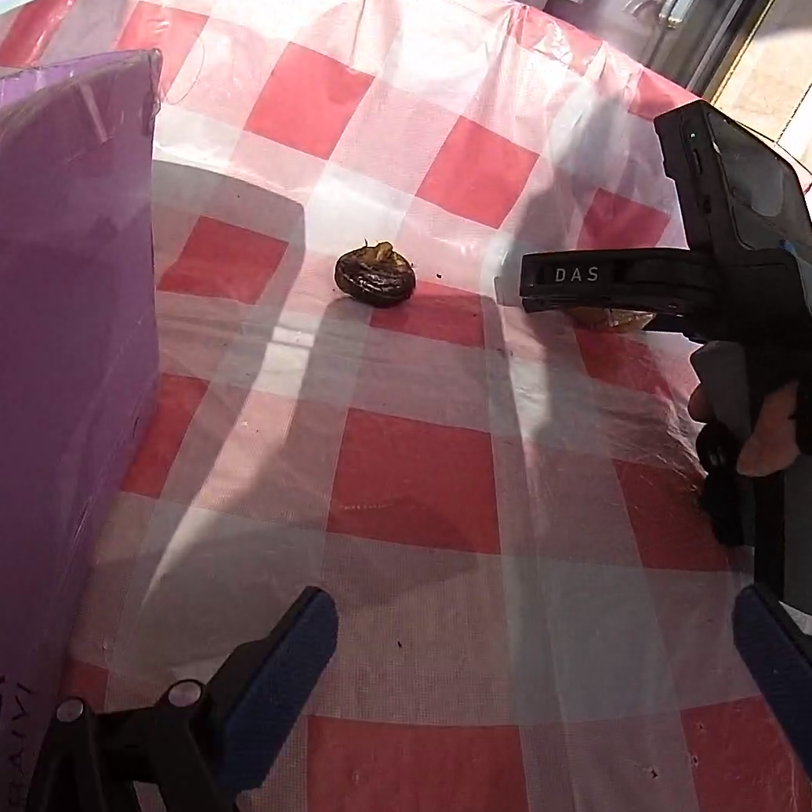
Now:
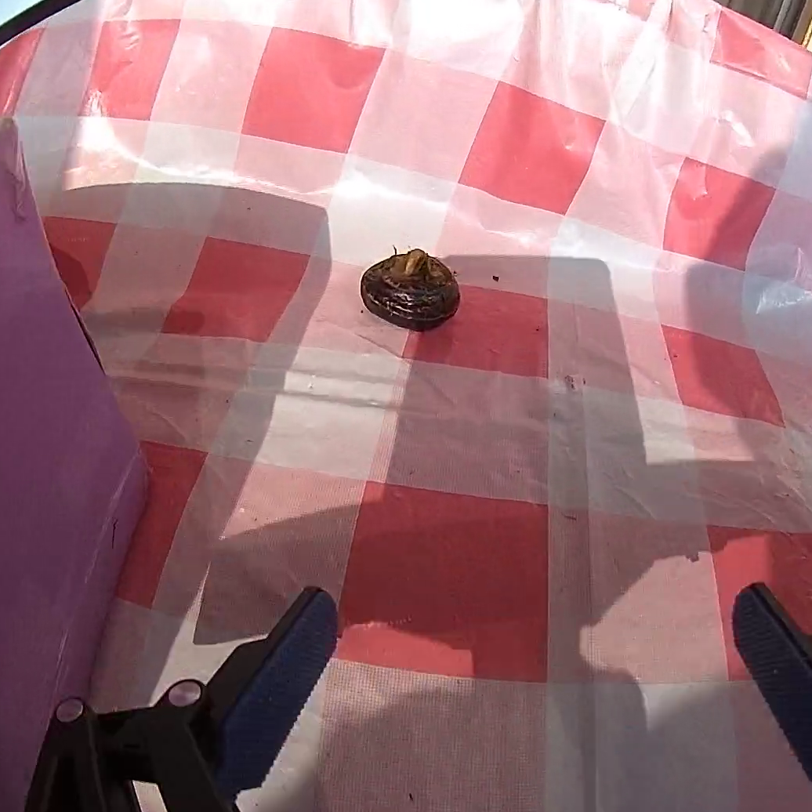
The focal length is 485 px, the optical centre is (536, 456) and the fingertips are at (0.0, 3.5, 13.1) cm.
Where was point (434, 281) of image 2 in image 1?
[398, 269]
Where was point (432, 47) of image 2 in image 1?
[412, 81]
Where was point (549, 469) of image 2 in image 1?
[489, 410]
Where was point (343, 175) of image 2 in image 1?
[322, 178]
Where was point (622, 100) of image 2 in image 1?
[554, 140]
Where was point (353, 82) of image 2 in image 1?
[344, 101]
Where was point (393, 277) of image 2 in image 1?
[367, 262]
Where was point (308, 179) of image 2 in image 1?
[293, 178]
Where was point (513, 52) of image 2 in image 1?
[475, 93]
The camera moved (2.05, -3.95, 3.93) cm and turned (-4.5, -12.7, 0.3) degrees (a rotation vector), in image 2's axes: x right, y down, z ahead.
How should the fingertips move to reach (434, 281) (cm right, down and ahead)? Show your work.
Match in image 1: (398, 269)
Lens distortion: too large to triangulate
Estimated depth ≈ 17.6 cm
Right of the camera ≈ -3.9 cm
Down from the camera ≈ -6.8 cm
From the fingertips = (right, down, depth) - fingertips = (-3.9, -6.8, 17.6) - (0.0, 3.5, 13.1) = (-3.9, -10.3, 4.5) cm
Between the fingers? no
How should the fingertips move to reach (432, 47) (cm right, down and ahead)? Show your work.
Match in image 1: (412, 81)
Lens distortion: too large to triangulate
Estimated depth ≈ 14.9 cm
Right of the camera ≈ -4.5 cm
Down from the camera ≈ -17.6 cm
From the fingertips = (right, down, depth) - fingertips = (-4.5, -17.6, 14.9) - (0.0, 3.5, 13.1) = (-4.5, -21.1, 1.8) cm
Between the fingers? no
